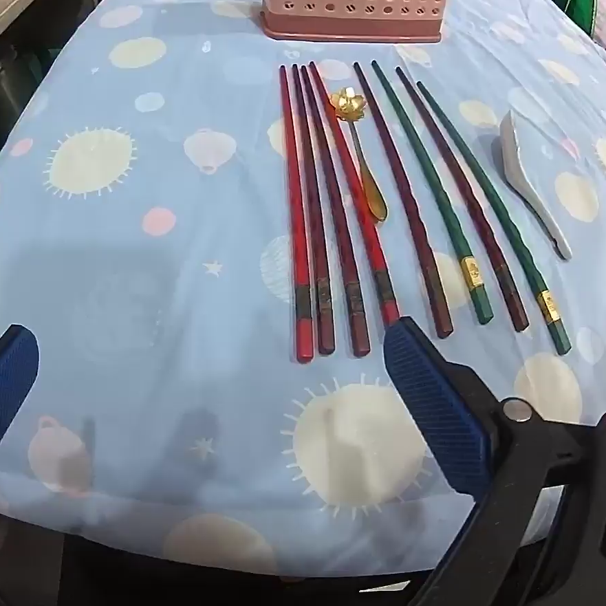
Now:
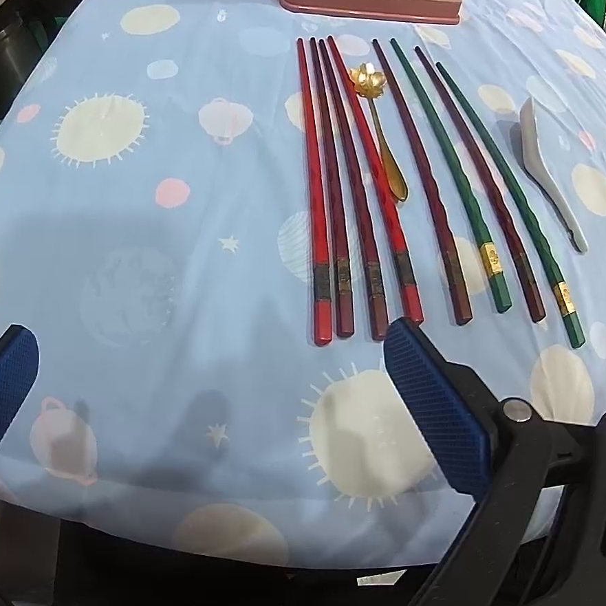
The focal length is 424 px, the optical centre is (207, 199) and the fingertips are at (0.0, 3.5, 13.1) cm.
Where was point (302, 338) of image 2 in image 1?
[285, 356]
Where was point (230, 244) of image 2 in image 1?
[214, 268]
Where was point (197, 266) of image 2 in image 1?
[183, 289]
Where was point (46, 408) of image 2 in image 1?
[42, 426]
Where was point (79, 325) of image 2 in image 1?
[73, 345]
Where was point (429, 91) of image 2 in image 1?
[409, 111]
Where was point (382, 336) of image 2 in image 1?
[363, 351]
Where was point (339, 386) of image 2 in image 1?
[327, 399]
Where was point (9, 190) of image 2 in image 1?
[6, 221]
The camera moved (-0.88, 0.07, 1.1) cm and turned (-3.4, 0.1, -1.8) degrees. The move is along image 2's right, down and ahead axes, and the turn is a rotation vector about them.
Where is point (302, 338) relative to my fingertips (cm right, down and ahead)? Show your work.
In image 1: (285, 356)
Lens distortion: small
Without the rotation = (285, 356) rotated by (3.4, -0.1, 1.8) degrees = (278, 330)
Disparity in x = 278 - 302 = -24 px
Pixels from centre = 278 - 207 = 71 px
Depth = (focal length * move right - pixels from centre * move ahead) / disparity = (424 * (-0.88) - 71 * 1.1) / (-24) = (-373.12 - 78.1) / (-24) = -451.22 / (-24) = 18.8 cm
Right of the camera: about 4.4 cm
Down from the camera: about 6.5 cm
From the fingertips = (right, down, depth) - fingertips = (4.4, 6.5, 18.8) - (0.0, 3.5, 13.1) = (4.4, 3.0, 5.7) cm
Between the fingers? no
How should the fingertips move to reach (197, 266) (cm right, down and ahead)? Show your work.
In image 1: (183, 289)
Lens distortion: small
Without the rotation = (183, 289) rotated by (3.4, -0.1, 1.8) degrees = (180, 262)
Disparity in x = 180 - 197 = -17 px
Pixels from centre = 180 - 207 = -27 px
Depth = (focal length * move right - pixels from centre * move ahead) / disparity = (424 * (-0.88) - (-27) * 1.1) / (-17) = (-373.12 - (-29.7)) / (-17) = -343.42 / (-17) = 20.2 cm
Right of the camera = (x - centre x) * depth / focal length = (197 - 207) * 20.2 / 424 = -0.5 cm
Down from the camera = (y - centre y) * depth / focal length = (266 - 199) * 20.2 / 424 = 3.2 cm
From the fingertips = (right, down, depth) - fingertips = (-0.5, 3.2, 20.2) - (0.0, 3.5, 13.1) = (-0.5, -0.3, 7.1) cm
Between the fingers? no
